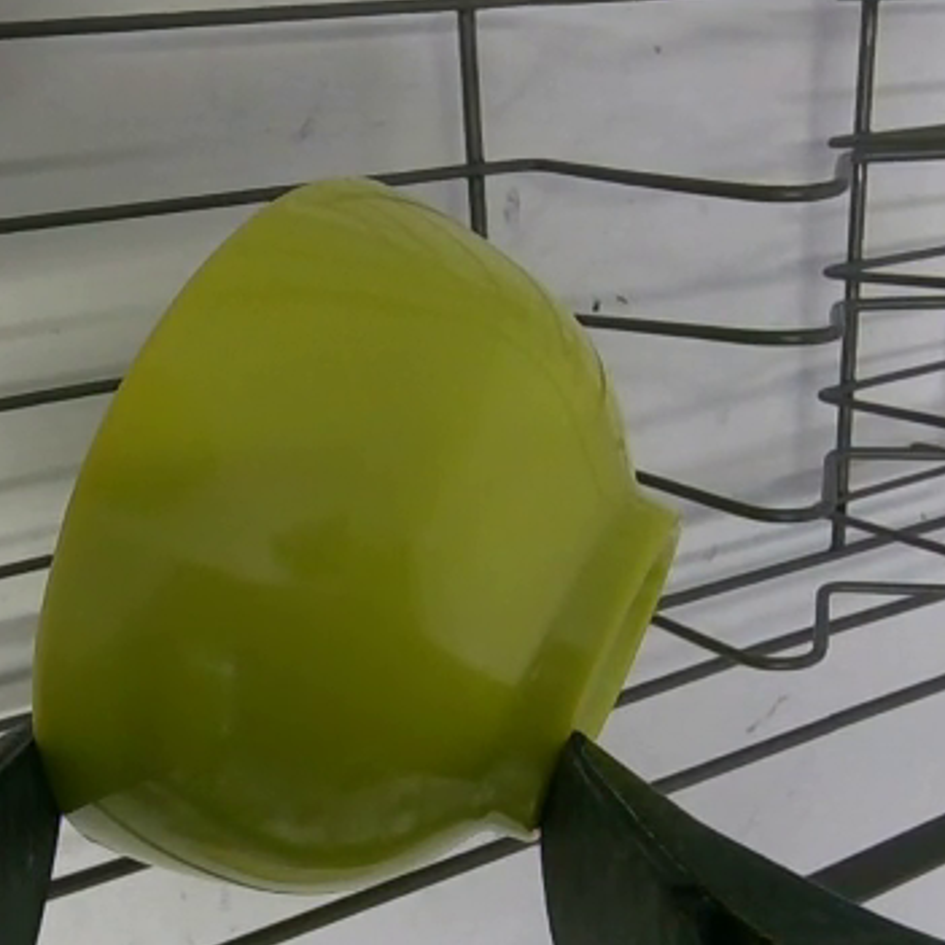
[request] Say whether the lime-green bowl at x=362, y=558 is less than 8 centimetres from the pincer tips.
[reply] yep
